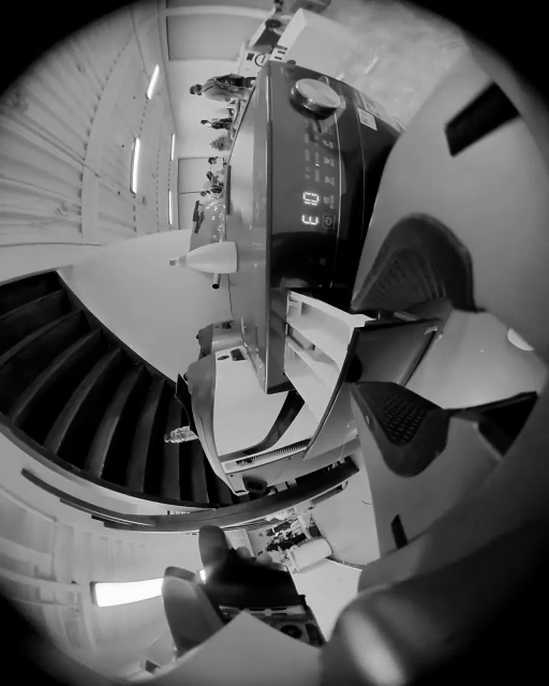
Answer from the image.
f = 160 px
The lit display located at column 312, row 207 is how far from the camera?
159 mm
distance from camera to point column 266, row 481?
620 mm
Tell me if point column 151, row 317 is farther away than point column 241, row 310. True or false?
true
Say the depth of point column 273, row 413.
536 mm
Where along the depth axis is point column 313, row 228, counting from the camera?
172 mm
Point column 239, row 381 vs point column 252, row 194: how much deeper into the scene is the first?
371 mm
